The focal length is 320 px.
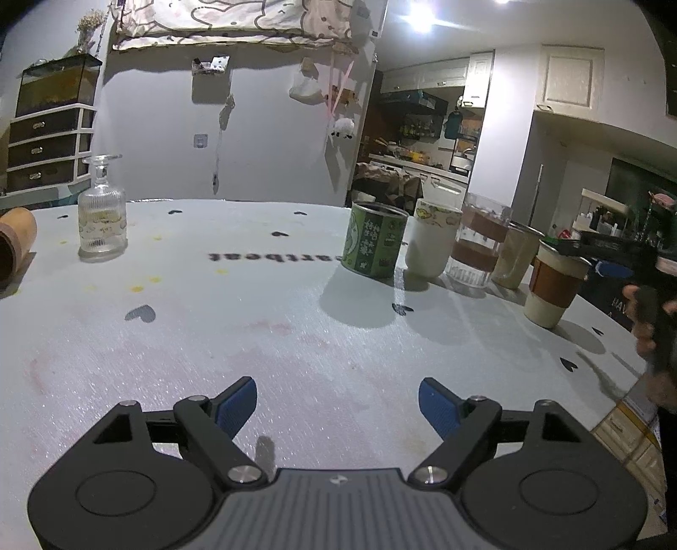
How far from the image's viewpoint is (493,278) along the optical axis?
0.476 meters

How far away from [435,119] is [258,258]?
324.7cm

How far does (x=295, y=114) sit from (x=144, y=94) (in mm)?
623

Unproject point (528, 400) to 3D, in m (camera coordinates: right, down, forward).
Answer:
(0.159, 0.076, 0.222)

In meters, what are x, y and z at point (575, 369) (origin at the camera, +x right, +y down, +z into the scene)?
(0.268, 0.067, 0.278)

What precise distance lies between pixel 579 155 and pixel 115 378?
8.165 ft

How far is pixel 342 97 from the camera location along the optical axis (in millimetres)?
1089

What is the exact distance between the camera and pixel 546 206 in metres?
1.725

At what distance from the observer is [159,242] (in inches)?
14.66

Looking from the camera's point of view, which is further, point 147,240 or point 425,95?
point 425,95

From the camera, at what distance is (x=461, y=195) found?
2036 millimetres

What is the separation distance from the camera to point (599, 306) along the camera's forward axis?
1212 millimetres

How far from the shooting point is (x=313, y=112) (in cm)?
110.1

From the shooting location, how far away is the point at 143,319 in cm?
22.6

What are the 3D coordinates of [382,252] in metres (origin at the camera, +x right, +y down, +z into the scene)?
(0.054, -0.068, 0.375)

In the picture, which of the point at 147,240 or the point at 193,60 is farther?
the point at 193,60

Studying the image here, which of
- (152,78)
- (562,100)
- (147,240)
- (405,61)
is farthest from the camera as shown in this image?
(405,61)

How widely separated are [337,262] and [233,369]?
0.806ft

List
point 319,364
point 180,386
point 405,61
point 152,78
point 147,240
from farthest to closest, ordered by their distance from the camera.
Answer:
point 405,61 > point 152,78 > point 147,240 > point 319,364 > point 180,386

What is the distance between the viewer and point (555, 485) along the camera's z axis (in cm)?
4.7

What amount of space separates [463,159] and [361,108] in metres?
1.246

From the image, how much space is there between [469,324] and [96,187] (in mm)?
487

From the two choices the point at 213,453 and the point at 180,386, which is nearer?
the point at 213,453
